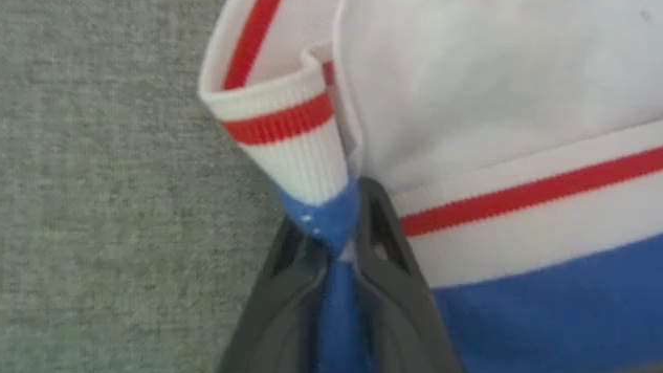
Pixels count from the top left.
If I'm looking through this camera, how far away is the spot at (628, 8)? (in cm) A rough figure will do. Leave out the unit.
9
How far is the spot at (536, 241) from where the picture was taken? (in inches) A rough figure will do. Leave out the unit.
4
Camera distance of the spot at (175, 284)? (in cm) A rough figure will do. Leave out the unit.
9
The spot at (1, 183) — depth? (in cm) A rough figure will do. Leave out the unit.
9
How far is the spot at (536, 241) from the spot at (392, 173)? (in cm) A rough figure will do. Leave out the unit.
3
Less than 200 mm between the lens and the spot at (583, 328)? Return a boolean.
true
